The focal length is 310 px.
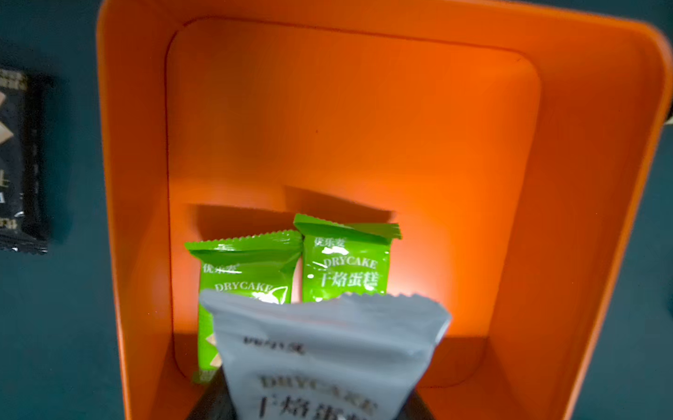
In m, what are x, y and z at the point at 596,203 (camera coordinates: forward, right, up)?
(0.135, 0.105, 0.003)

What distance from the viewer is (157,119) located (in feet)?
0.42

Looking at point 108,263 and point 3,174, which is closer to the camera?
point 3,174

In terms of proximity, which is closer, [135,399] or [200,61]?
[135,399]

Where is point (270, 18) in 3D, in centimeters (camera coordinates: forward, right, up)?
(13.1, -2.9, 7.7)

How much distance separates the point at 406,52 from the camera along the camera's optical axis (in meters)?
0.15

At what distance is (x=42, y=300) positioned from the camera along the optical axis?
0.498 ft

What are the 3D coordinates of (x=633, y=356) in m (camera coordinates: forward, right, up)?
(0.216, 0.188, -0.087)

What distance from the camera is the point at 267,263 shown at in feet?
0.49

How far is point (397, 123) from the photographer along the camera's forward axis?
154 millimetres

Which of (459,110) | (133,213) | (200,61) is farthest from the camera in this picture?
(459,110)

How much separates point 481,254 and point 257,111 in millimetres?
138

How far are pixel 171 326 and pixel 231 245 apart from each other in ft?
0.19

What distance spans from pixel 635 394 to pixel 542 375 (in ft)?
0.41

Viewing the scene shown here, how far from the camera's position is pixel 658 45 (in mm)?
110

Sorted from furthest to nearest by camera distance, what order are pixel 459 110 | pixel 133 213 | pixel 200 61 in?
1. pixel 459 110
2. pixel 200 61
3. pixel 133 213

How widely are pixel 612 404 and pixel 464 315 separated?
133 mm

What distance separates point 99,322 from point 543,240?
231 millimetres

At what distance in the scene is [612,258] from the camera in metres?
0.13

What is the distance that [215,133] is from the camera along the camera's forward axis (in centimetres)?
14.2

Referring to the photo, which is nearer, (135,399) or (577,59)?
(135,399)

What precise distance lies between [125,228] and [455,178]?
0.488ft

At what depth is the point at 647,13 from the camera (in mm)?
160
